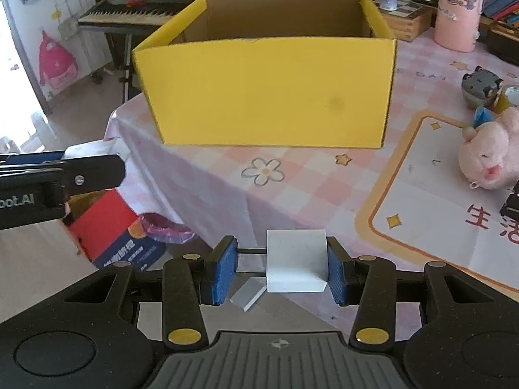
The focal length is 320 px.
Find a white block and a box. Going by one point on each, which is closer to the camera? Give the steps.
White block: pixel (295, 253), depth ≈ 12.9 cm
Box: pixel (309, 77), depth ≈ 26.9 cm
Comparison: 12.9 < 26.9
Closer: white block
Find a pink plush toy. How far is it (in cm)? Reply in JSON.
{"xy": [506, 151], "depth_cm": 22.7}
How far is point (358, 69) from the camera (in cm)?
25.8
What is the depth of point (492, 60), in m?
0.48
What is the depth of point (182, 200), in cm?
41.3
